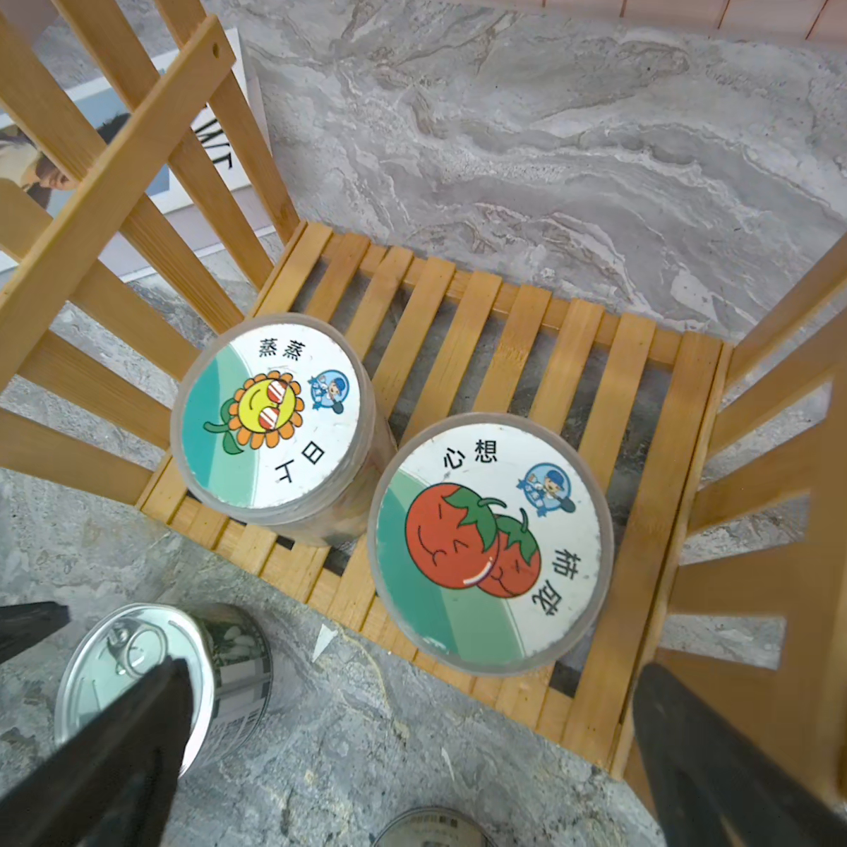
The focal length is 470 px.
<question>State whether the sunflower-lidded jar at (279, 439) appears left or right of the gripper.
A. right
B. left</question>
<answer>B.</answer>
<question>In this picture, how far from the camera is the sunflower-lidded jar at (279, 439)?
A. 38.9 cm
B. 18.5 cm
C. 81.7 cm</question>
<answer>B.</answer>
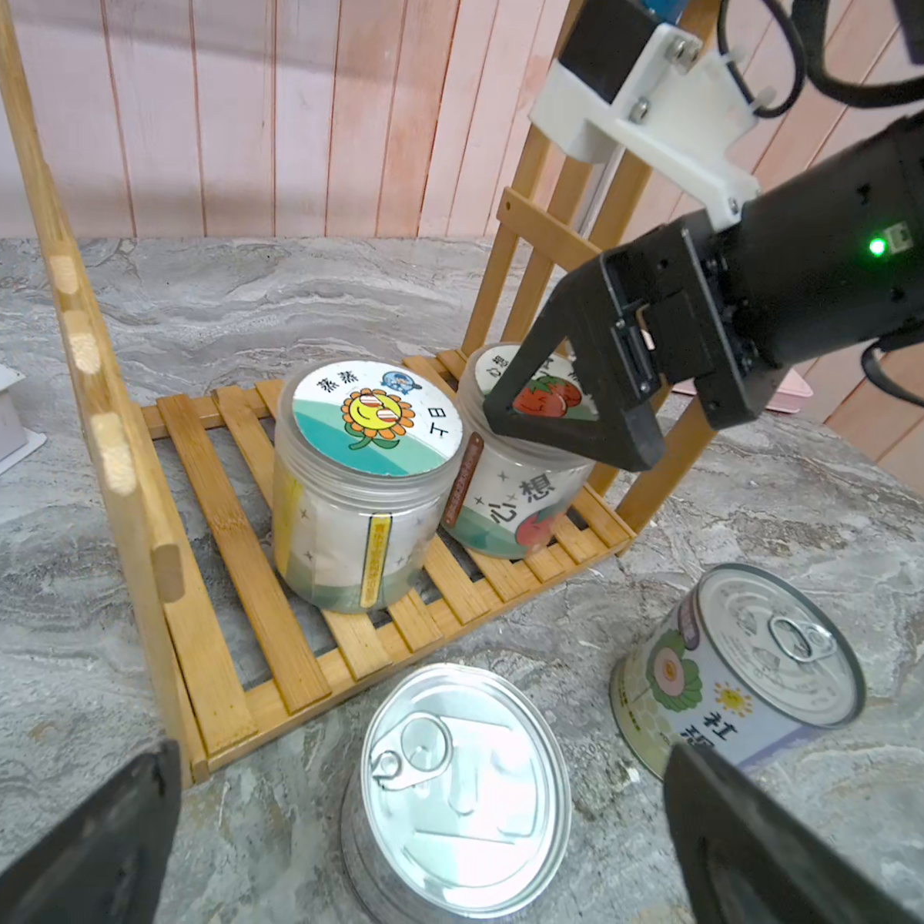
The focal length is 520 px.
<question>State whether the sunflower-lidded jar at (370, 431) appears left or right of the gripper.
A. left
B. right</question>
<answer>A.</answer>
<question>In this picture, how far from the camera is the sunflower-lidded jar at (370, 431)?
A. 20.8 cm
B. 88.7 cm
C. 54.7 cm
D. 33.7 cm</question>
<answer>A.</answer>
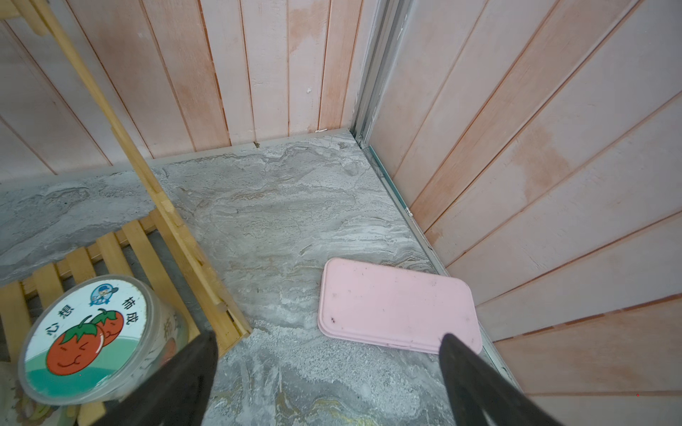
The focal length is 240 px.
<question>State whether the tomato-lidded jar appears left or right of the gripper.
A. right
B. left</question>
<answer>B.</answer>
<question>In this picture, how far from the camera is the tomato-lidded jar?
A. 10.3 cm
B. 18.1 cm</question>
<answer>B.</answer>
